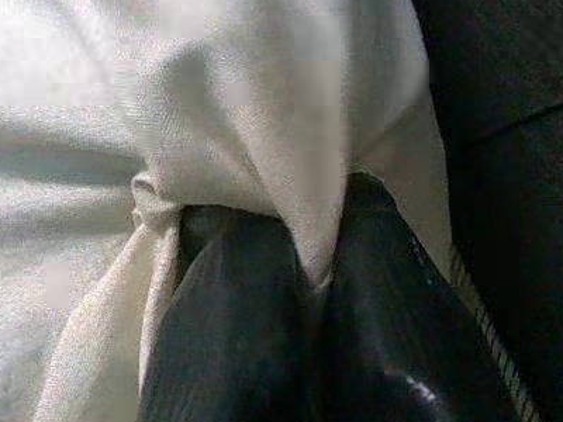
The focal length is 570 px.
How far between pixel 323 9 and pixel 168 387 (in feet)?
0.190

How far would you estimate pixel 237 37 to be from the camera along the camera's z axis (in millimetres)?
76

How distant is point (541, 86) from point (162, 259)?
235 mm

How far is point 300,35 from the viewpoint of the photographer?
81 mm

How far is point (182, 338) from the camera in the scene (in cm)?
6.3

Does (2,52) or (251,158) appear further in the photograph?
(2,52)

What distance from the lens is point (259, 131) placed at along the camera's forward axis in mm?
72

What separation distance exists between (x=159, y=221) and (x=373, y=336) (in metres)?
0.035

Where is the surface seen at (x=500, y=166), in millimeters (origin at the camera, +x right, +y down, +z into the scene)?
(110, -23, 293)

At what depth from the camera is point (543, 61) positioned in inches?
10.16

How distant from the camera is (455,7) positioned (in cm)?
32.3

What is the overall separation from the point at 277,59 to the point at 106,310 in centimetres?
4.5

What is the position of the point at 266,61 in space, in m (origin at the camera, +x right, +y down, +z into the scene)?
(-0.002, -0.020, 0.076)

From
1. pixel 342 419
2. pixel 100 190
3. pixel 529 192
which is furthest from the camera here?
pixel 529 192

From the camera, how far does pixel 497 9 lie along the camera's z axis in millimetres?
287

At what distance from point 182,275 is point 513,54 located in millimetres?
251

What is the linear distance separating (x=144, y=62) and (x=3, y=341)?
0.170 ft

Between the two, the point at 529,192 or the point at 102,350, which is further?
the point at 529,192

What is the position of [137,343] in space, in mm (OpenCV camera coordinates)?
(-22, 20, 86)

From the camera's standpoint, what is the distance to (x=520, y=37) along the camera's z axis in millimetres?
272

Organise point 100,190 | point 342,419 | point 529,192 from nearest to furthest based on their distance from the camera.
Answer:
point 342,419
point 100,190
point 529,192

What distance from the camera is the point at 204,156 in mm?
75
